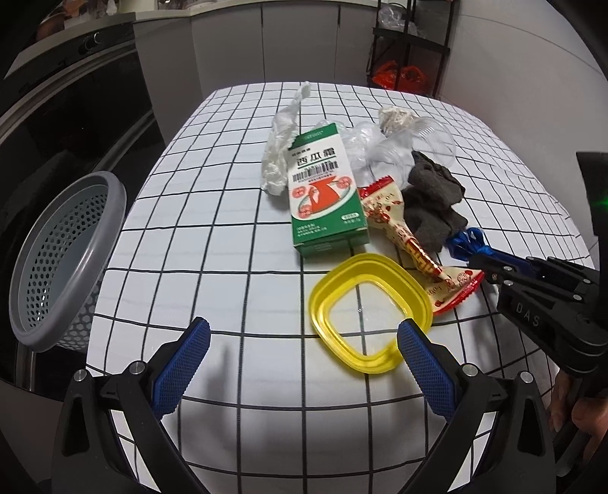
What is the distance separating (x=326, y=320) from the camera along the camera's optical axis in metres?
0.146

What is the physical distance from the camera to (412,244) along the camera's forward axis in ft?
0.459

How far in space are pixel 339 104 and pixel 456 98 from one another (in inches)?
24.29

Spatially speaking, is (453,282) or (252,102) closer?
(453,282)

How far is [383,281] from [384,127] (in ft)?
0.790

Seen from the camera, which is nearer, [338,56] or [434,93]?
[434,93]

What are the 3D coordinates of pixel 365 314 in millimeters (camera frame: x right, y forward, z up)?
(41, 150, -40)

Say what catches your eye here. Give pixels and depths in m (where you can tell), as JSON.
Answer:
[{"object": "grey perforated bin", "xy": [57, 262]}, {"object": "yellow plastic ring", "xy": [369, 308]}, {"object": "checked table", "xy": [236, 243], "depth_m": 0.183}]

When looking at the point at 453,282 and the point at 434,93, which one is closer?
the point at 453,282

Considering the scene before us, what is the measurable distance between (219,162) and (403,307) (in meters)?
0.245

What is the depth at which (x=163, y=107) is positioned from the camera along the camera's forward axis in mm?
637

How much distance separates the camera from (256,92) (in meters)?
0.395

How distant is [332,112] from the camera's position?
1.085 ft

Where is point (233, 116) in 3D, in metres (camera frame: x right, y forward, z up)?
(-0.120, 0.332, 0.234)

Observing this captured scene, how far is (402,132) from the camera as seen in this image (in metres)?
0.205

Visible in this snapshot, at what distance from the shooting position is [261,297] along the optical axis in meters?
0.157

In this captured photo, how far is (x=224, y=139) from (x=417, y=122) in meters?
0.251

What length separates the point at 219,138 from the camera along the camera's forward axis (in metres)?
0.287
